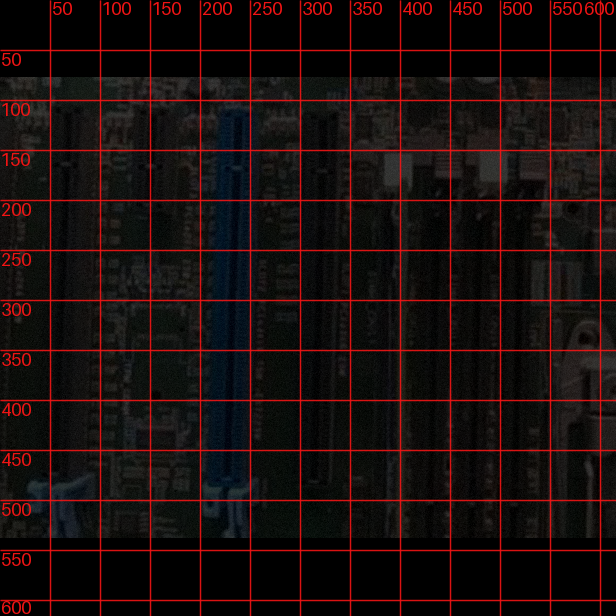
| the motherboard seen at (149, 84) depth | 8.4in |
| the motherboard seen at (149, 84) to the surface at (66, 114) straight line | 0.9in |
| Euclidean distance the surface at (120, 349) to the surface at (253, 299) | 1.4in |
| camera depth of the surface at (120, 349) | 8.3in |
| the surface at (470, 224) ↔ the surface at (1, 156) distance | 4.5in |
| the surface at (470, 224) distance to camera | 8.0in |
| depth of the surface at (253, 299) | 8.2in |
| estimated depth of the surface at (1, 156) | 8.1in |
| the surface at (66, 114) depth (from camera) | 8.0in |
